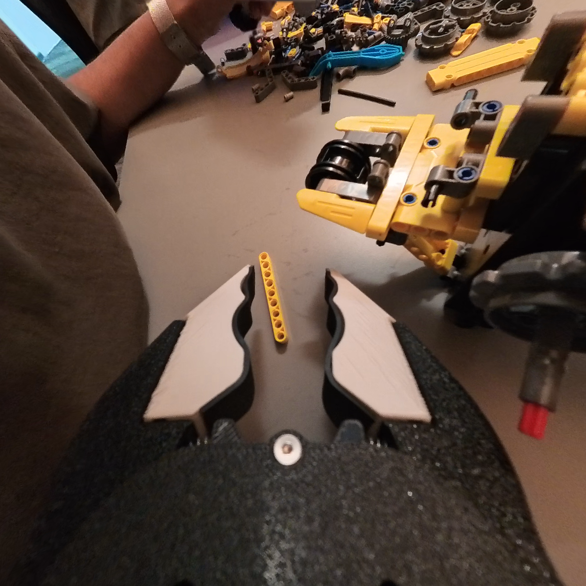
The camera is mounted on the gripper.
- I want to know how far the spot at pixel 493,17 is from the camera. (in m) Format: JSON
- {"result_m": 0.231}
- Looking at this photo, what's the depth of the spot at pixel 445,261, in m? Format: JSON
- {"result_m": 0.147}
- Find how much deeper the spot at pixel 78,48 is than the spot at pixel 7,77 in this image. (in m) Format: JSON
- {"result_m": 0.600}
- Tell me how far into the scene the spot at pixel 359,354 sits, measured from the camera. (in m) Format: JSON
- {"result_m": 0.079}
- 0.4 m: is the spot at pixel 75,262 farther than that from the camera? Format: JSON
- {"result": false}
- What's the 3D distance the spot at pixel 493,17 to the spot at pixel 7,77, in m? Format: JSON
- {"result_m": 0.423}
